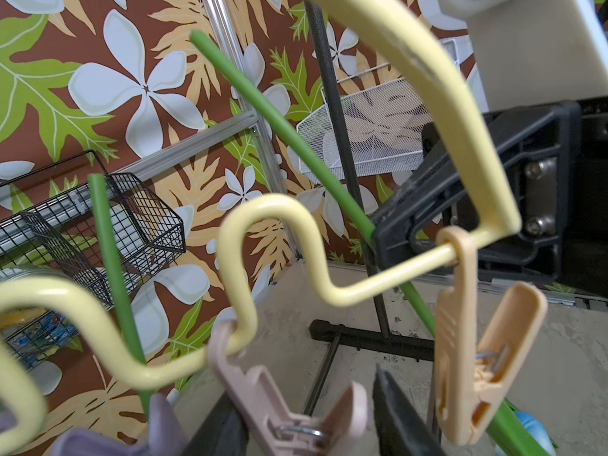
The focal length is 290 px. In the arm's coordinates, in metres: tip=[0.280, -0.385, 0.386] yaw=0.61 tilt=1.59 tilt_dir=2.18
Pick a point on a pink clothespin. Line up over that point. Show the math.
Pink clothespin: at (288, 414)
Going straight down, the gripper lands at: (315, 388)
Offset right in the picture ~ -0.008 m
Offset up in the picture ~ -0.008 m
Picture right, in the arm's axes = (cos(yaw), sin(yaw)) = (cos(0.61), sin(0.61)) = (0.820, 0.573)
Picture up, in the arm's axes = (-sin(yaw), cos(yaw)) = (-0.573, 0.820)
Move = offset right * picture right + offset up * picture up = -0.008 * (0.820, 0.573) + (-0.008) * (-0.573, 0.820) = (-0.002, -0.011) m
New position = tip + move = (0.280, -0.385) + (-0.002, -0.011) = (0.278, -0.396) m
Distance to move = sqrt((-0.002)**2 + (-0.011)**2) = 0.011 m
Lined up before the move (within 0.02 m)? 0.011 < 0.02, so yes
